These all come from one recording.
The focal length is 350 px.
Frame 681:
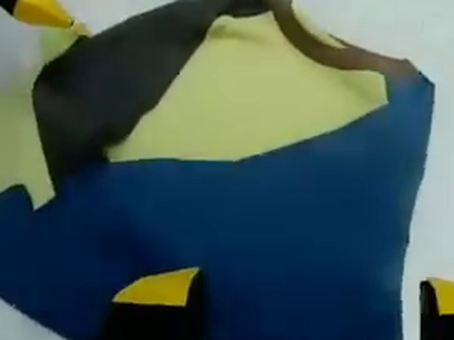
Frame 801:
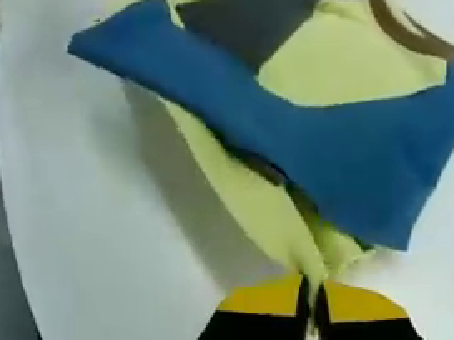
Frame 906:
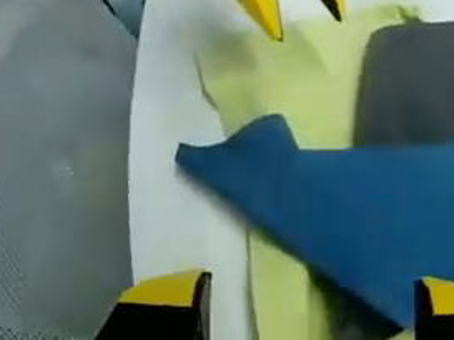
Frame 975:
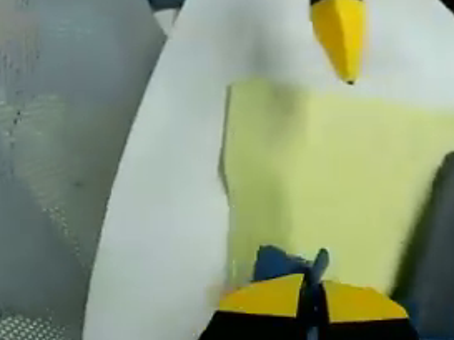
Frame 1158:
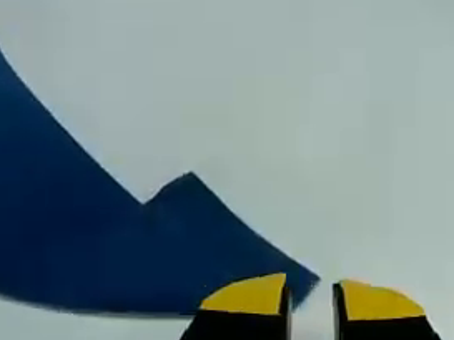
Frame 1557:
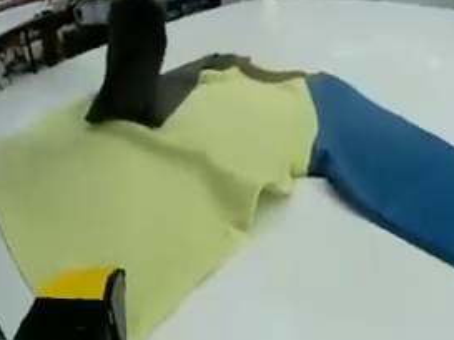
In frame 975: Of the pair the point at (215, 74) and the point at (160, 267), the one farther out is the point at (215, 74).
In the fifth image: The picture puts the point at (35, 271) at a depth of 15.9 centimeters.
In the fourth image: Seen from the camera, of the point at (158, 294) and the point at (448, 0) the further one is the point at (448, 0).
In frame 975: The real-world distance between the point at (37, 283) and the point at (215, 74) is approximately 19.8 centimeters.
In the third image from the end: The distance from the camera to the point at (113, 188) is 21.3 centimeters.
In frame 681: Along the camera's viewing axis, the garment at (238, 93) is 24.5 centimeters out.
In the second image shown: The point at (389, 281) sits 20.7 centimeters from the camera.
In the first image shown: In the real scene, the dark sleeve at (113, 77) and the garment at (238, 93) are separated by 10.1 centimeters, point to point.
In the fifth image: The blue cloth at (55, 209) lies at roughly 18.3 centimeters from the camera.
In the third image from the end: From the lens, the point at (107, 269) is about 18.5 centimeters away.
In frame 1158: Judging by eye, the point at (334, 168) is 20.4 centimeters from the camera.
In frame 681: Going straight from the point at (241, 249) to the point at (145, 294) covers 7.0 centimeters.
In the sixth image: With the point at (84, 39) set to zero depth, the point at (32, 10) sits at -192.6 centimeters.
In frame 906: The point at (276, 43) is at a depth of 30.9 centimeters.
